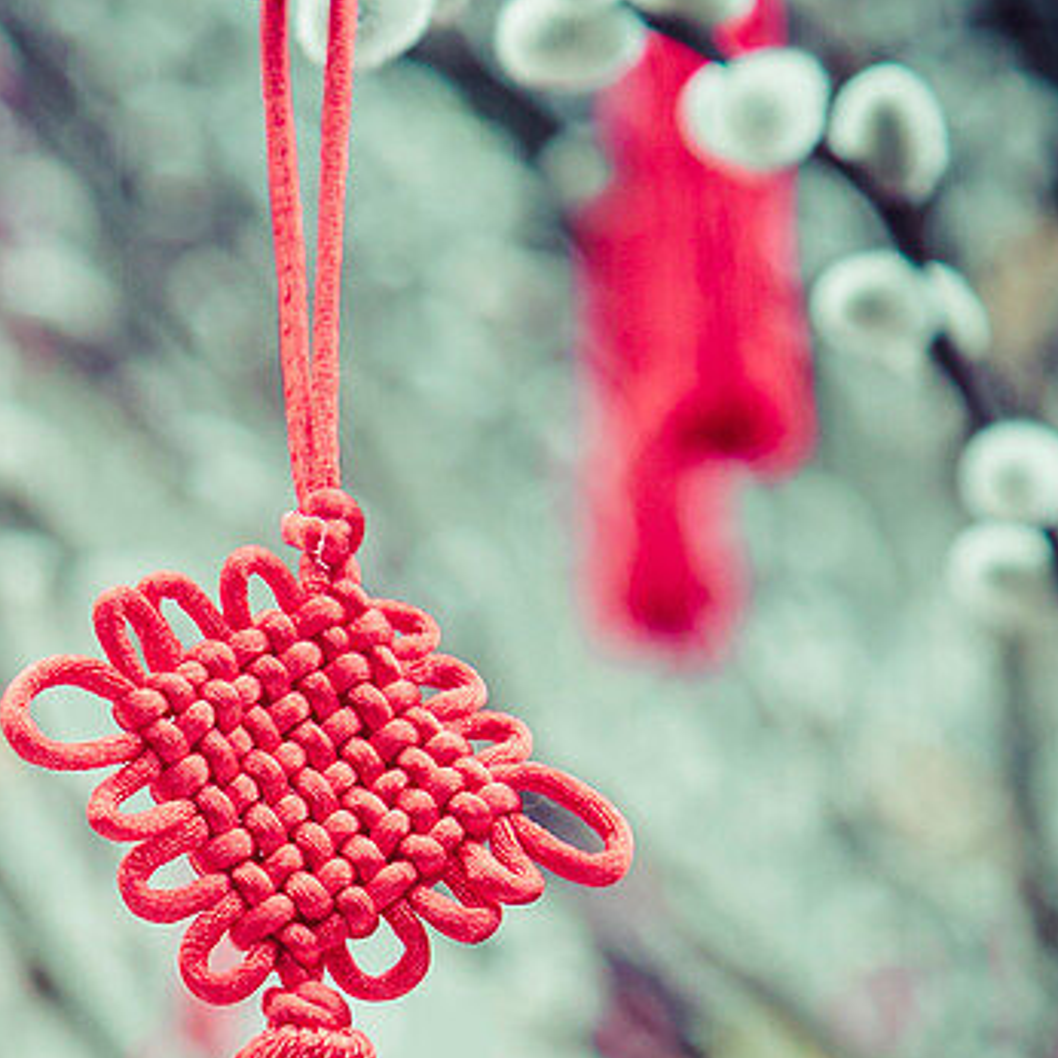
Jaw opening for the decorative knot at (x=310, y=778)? 5.4 cm
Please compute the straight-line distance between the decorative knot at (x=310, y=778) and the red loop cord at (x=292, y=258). 5.1 cm
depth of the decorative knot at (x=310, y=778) 26.6 cm
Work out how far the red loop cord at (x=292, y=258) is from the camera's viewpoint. 28.0 cm
